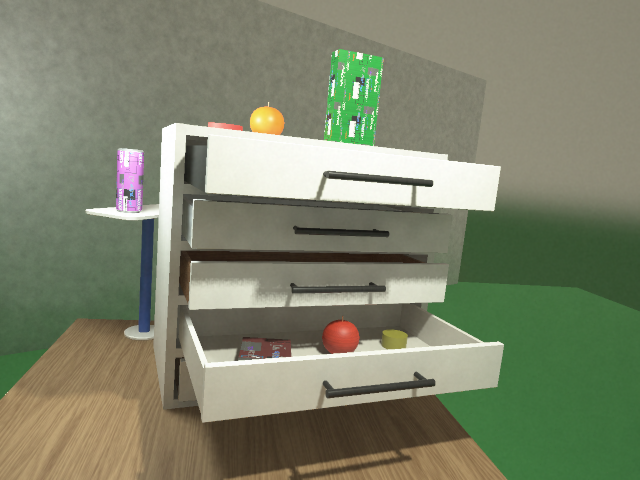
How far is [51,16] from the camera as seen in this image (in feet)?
9.042

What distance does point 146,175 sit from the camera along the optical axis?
3.273m

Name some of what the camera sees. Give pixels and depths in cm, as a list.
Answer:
- can (129,180): 99.4 cm
- box (353,97): 88.5 cm

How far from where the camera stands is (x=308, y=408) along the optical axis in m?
0.646

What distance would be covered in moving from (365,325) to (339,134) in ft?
1.301

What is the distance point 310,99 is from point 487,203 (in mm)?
3479

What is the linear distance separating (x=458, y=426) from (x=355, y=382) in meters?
0.307

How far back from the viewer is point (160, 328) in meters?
0.913

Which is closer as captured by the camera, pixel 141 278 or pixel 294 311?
pixel 294 311

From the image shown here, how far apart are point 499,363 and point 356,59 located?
58.5 centimetres

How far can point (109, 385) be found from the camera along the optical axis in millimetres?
885

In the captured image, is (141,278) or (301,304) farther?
(141,278)

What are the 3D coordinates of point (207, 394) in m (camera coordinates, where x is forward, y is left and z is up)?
(0.588, 0.139, -0.191)

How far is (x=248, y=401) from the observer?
61.1cm

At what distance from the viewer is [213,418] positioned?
0.596 metres

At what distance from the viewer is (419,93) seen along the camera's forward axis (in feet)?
16.192

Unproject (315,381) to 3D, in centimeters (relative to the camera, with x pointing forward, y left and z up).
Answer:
(64.3, 0.6, -19.1)

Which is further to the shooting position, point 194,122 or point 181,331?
point 194,122
